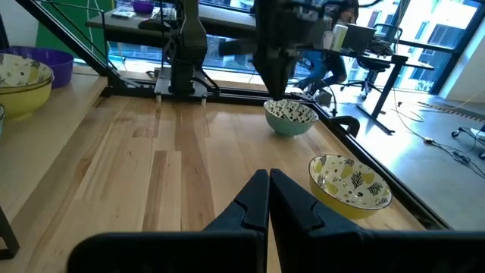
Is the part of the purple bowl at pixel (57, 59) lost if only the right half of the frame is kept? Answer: Yes
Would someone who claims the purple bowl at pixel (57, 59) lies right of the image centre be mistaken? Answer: Yes
